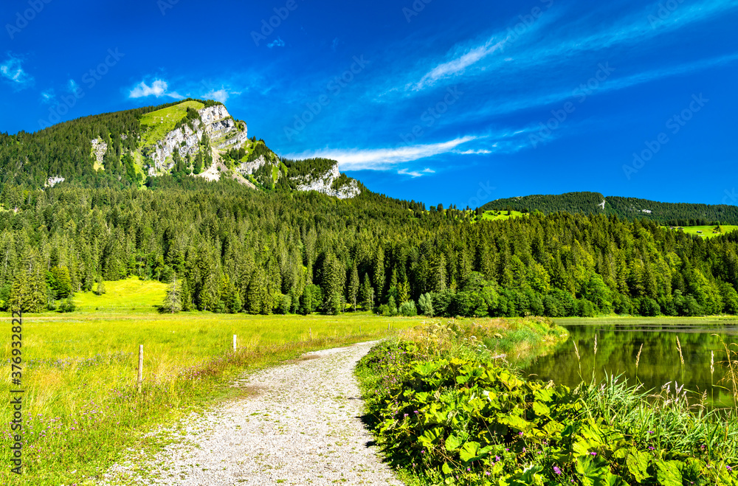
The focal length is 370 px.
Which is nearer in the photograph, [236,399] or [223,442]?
[223,442]

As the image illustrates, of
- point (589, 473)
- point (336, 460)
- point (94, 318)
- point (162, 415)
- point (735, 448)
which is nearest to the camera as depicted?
point (589, 473)

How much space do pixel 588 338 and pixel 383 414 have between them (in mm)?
38839

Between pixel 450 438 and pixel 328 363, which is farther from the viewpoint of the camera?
pixel 328 363

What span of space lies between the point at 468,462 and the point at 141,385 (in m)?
10.3

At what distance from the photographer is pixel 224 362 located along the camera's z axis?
17.2 meters

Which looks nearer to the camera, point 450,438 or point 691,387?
point 450,438

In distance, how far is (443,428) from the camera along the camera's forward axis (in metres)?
6.95

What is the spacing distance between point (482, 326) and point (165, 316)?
68.5 meters

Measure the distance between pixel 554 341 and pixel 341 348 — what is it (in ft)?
77.2

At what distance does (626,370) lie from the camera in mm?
21406

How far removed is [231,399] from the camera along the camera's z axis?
463 inches

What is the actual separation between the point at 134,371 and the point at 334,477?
1221 centimetres

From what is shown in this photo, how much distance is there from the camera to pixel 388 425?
27.1 ft

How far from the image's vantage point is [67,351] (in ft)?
68.0

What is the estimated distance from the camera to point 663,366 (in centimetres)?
2266

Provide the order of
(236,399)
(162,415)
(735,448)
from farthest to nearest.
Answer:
(236,399)
(162,415)
(735,448)

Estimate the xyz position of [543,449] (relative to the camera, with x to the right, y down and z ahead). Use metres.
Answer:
(2.44, 2.89, 5.19)

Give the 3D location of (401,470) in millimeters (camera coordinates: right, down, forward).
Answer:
(597, 4131, 6750)

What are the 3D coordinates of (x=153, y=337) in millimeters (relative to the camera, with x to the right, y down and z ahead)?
(-17214, 7559, 29719)

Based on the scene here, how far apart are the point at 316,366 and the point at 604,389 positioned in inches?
542

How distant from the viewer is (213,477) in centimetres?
629

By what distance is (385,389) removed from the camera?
12.1 meters
